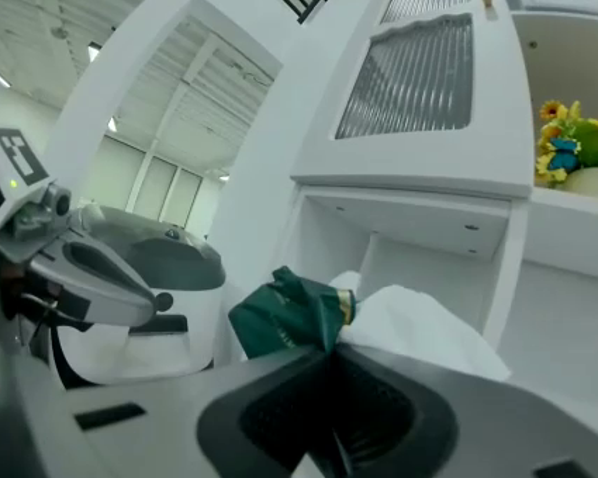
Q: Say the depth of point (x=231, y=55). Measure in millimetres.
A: 1626 millimetres
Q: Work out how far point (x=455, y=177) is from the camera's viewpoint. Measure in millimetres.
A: 154 millimetres
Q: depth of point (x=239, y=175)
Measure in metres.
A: 1.179 metres
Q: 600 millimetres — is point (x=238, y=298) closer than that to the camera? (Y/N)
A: N
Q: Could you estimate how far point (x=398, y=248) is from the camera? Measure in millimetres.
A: 423 millimetres
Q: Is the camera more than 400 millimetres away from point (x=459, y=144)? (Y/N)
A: N
